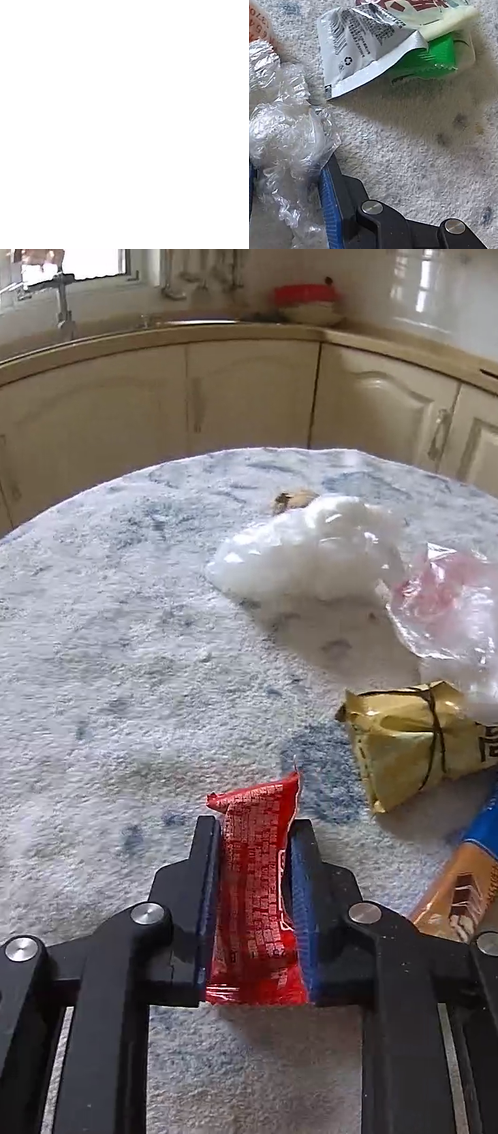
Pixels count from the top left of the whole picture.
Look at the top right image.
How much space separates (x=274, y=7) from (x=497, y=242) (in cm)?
19.2

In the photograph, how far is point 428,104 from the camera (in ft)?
0.48

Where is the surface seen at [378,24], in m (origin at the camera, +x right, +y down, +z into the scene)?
(0.004, -0.046, 0.127)

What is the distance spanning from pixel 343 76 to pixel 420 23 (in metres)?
0.05

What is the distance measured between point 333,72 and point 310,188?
0.07 m

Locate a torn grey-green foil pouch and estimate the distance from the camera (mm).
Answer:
(398,32), 123 mm

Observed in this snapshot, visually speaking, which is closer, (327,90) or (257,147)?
(257,147)

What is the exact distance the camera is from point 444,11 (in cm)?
14.7

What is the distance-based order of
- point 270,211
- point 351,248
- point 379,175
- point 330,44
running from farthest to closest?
1. point 330,44
2. point 379,175
3. point 270,211
4. point 351,248

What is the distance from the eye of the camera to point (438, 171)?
13.4 centimetres

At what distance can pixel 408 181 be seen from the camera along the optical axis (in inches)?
5.14

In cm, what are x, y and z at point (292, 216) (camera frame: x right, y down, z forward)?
(-2.7, 3.4, 9.4)

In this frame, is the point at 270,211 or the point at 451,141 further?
the point at 451,141

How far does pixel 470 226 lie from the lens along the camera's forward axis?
12.6cm

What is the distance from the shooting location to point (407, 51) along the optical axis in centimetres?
12.1

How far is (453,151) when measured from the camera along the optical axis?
0.14 metres

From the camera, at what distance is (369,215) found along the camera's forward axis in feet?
0.27

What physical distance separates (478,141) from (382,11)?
0.275ft
